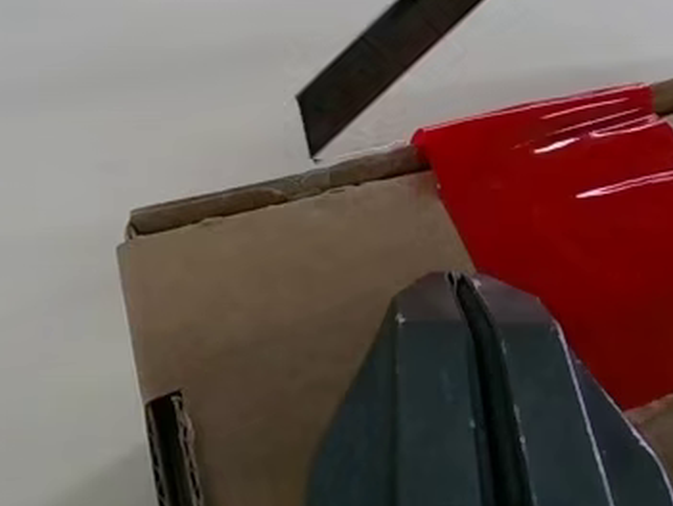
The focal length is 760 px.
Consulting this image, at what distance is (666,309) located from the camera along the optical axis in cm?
10.4

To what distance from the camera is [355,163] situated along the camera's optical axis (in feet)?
0.417

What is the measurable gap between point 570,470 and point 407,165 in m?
0.076

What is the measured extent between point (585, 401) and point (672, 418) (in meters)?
0.034

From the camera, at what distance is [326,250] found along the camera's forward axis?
0.374ft

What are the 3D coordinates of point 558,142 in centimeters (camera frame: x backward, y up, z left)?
(-12.7, 1.9, -3.8)

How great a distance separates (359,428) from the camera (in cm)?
6.6

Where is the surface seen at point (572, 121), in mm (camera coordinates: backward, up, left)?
(-129, 23, -41)

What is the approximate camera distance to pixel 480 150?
0.127 metres

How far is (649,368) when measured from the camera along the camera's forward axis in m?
0.098

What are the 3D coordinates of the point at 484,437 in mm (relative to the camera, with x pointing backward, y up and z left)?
(-63, -16, -12)

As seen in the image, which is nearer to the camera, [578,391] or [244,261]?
[578,391]

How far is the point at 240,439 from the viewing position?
95 mm

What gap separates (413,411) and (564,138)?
7.9 cm

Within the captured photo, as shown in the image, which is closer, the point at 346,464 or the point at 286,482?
the point at 346,464

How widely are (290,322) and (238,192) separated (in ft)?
0.090

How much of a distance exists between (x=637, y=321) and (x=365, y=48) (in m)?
0.063

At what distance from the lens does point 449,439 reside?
61mm

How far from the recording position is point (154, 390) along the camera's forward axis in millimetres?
102

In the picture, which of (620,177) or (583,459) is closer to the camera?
(583,459)
